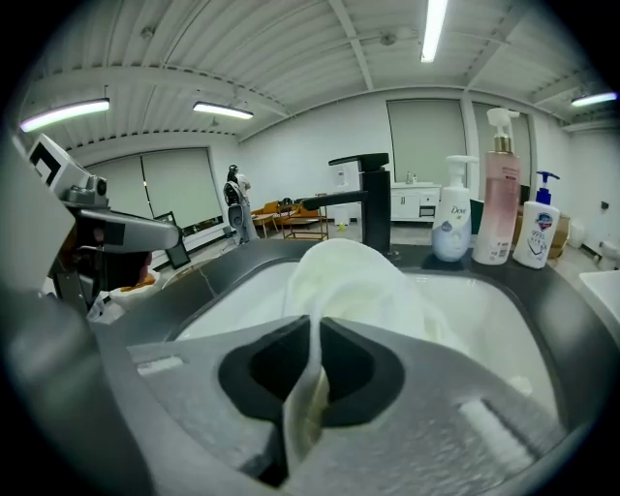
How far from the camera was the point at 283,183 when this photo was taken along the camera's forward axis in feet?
12.59

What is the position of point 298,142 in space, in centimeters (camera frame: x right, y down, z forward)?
(-36.3, -248.4, 319.7)

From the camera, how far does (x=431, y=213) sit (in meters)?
2.20

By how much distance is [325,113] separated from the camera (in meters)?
2.66

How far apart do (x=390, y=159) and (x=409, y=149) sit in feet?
1.47

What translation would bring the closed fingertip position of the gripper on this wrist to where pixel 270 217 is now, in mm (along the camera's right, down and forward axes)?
(-963, -655, 3129)

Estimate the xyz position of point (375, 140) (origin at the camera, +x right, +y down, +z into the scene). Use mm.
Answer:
(1260, -2108, 2525)

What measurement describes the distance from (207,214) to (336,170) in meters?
3.59

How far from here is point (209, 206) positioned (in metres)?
3.56

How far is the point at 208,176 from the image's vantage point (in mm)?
3364

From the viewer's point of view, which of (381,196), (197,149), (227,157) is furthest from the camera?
(227,157)

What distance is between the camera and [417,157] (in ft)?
7.80

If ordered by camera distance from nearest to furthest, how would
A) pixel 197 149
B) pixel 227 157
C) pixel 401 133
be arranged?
pixel 401 133 < pixel 197 149 < pixel 227 157

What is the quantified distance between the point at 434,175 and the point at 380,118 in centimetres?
160.2

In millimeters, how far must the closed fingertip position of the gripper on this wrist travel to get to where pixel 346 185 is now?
3324

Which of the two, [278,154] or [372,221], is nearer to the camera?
[372,221]

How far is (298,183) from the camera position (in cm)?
365.2

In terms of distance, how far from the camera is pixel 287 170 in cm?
364.4

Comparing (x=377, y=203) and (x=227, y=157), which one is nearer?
(x=377, y=203)

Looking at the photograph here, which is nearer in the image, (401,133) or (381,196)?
(381,196)

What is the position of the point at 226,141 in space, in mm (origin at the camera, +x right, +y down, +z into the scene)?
(-2535, -2965, 3403)

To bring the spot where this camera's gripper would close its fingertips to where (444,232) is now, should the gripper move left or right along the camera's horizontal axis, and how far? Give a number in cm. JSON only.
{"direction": "right", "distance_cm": 23.0}

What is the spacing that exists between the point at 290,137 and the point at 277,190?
147.2 centimetres

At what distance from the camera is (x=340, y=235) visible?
269.5 cm

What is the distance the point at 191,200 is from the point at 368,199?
4.46m

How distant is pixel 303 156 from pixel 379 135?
5.878ft
